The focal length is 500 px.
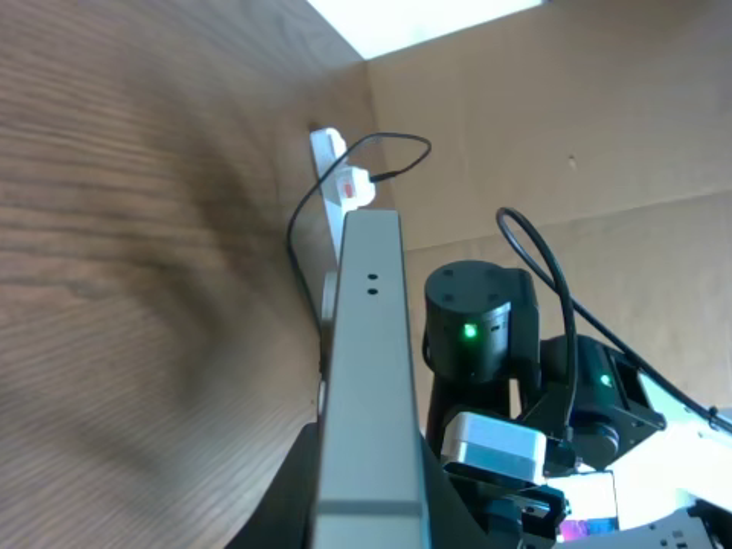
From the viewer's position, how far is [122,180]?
30.6 centimetres

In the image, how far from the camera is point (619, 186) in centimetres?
91.7

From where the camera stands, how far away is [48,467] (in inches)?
8.99

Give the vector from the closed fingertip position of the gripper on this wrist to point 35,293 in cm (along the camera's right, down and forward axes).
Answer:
(-15.9, -2.5, 14.3)

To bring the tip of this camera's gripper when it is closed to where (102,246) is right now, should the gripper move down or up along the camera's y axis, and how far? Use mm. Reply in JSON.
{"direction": "up", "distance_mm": 50}

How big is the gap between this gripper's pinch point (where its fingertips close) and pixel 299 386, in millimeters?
411

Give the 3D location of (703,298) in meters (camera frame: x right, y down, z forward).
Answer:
(0.622, 0.044, 0.892)

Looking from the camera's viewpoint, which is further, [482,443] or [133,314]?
[133,314]

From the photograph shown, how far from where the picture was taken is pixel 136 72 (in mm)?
334

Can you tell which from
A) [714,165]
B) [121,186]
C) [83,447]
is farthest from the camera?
[714,165]

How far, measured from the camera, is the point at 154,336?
0.309 meters

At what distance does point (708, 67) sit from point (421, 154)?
53.1 centimetres

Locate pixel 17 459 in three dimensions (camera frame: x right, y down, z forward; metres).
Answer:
(-0.152, 0.081, 0.216)

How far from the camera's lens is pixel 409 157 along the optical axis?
1028mm

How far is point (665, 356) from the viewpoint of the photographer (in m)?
0.921

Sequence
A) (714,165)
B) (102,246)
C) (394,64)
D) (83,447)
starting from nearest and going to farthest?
(83,447) → (102,246) → (714,165) → (394,64)

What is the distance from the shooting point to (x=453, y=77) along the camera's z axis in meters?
0.988

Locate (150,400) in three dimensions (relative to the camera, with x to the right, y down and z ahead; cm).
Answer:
(-12.8, 7.5, 29.6)

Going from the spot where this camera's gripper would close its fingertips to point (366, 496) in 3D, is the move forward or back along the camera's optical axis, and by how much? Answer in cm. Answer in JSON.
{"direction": "back", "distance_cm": 2.7}

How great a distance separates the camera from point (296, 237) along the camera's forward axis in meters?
0.546

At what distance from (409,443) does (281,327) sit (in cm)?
40.9

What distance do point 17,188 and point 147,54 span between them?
16.0 cm

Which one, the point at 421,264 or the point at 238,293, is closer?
the point at 238,293

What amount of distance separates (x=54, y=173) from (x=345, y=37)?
767 mm

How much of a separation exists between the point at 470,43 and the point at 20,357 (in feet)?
3.174

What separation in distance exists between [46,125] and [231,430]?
9.13 inches

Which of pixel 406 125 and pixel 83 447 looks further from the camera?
pixel 406 125
